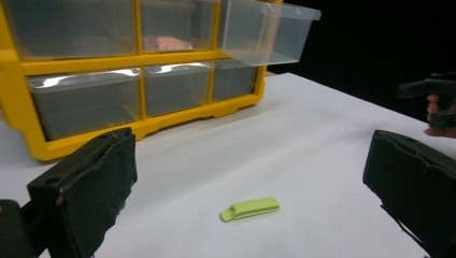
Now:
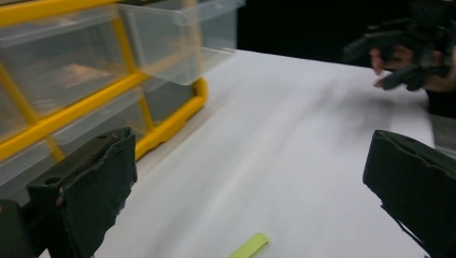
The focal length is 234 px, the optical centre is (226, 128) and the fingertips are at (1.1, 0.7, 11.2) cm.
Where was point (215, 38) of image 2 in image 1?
[286, 43]
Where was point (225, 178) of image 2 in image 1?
[256, 156]
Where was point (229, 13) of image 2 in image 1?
[304, 21]
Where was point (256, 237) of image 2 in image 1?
[268, 199]
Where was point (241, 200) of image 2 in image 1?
[265, 174]
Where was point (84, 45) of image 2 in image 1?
[184, 21]
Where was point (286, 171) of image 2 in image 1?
[312, 169]
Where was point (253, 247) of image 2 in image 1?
[263, 204]
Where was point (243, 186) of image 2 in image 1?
[270, 166]
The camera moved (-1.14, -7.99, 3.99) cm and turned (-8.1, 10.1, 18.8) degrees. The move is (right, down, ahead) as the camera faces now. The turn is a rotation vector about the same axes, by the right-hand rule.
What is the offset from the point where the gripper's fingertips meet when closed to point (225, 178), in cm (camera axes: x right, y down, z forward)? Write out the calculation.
In image 1: (256, 156)
Lens distortion: small
Corrected for the turn = (256, 156) rotated by (8.1, -10.1, -18.8) degrees = (217, 119)
Disparity in y = 119 - 178 = -59 px
Pixels from centre = 119 - 128 = -9 px
Depth = (focal length * move down - pixels from centre * move ahead) / disparity = (234 * (-7.99) - (-9) * 3.99) / (-59) = (-1869.66 - (-35.91)) / (-59) = -1833.75 / (-59) = 31.1 cm
Right of the camera = (x - centre x) * depth / focal length = (225 - 226) * 31.1 / 234 = -0.1 cm
Down from the camera = (y - centre y) * depth / focal length = (178 - 128) * 31.1 / 234 = 6.6 cm
Offset = (right, down, depth) - fingertips = (-0.1, 6.6, 31.1) - (1.1, 0.7, 11.2) = (-1.2, 5.9, 19.9) cm
Is that point where the fingertips would close? no
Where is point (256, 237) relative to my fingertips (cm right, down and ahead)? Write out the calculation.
In image 1: (268, 199)
Lens distortion: small
Corrected for the turn = (268, 199) rotated by (8.1, -10.1, -18.8) degrees = (241, 154)
Disparity in y = 154 - 237 = -83 px
Pixels from centre = 154 - 128 = 26 px
Depth = (focal length * move down - pixels from centre * move ahead) / disparity = (234 * (-7.99) - 26 * 3.99) / (-83) = (-1869.66 - 103.74) / (-83) = -1973.4 / (-83) = 23.8 cm
Right of the camera = (x - centre x) * depth / focal length = (256 - 226) * 23.8 / 234 = 3.1 cm
Down from the camera = (y - centre y) * depth / focal length = (237 - 128) * 23.8 / 234 = 11.1 cm
Offset = (right, down, depth) - fingertips = (3.1, 11.1, 23.8) - (1.1, 0.7, 11.2) = (2.0, 10.4, 12.6) cm
Is that point where the fingertips would close? no
